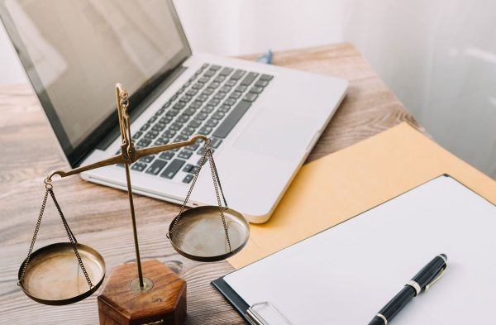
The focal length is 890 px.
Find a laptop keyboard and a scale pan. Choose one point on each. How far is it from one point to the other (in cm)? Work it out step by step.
Laptop keyboard: at (197, 117), depth ≈ 124.4 cm
Scale pan: at (61, 274), depth ≈ 87.3 cm
Offset in the image plane ≈ 20.6 cm
Depth offset = 124.4 − 87.3 = 37.1 cm
Total distance = √(offset in the image plane² + depth offset²) = √(20.6² + 37.1²) = 42.4 cm
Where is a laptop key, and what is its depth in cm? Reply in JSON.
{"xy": [231, 119], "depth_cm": 124.3}
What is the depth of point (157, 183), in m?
1.120
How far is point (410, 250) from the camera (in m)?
1.030
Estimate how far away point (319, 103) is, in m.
1.290
